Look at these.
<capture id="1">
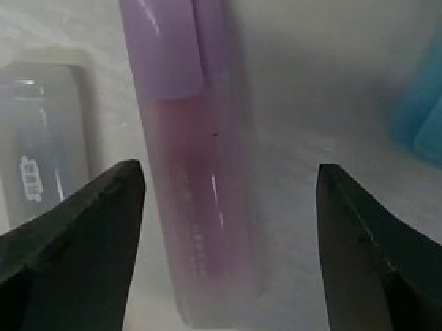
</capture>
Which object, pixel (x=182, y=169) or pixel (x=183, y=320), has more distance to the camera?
Pixel (x=183, y=320).
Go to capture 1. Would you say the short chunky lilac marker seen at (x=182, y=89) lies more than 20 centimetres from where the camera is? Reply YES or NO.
NO.
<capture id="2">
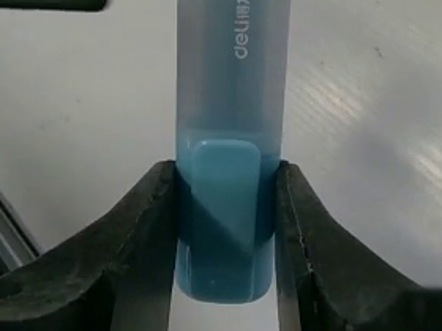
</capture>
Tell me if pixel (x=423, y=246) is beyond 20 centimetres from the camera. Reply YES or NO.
YES.
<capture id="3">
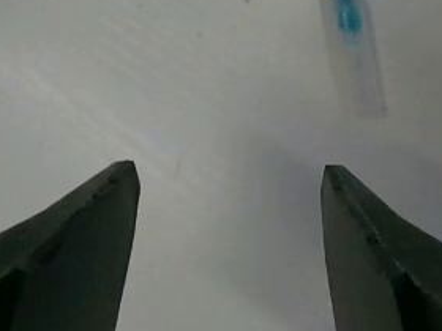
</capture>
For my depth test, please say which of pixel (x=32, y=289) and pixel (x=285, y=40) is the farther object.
Pixel (x=285, y=40).
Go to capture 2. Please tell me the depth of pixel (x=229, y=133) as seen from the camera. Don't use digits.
Thirteen centimetres.
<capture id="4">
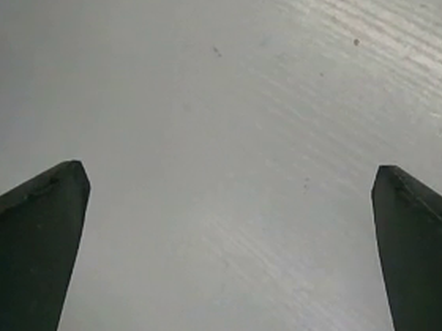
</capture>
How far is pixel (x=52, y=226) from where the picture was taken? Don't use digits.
Thirteen centimetres.
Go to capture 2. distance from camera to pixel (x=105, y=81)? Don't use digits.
Forty-four centimetres.
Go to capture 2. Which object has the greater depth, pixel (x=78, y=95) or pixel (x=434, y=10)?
Pixel (x=78, y=95).
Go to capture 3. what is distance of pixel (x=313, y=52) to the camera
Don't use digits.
Twenty-two centimetres.
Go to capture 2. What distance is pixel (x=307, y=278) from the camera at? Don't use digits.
Eight centimetres.
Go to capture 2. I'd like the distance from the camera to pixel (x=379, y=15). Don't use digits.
Thirty-five centimetres.
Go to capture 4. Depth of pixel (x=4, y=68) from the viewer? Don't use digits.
Forty-one centimetres.
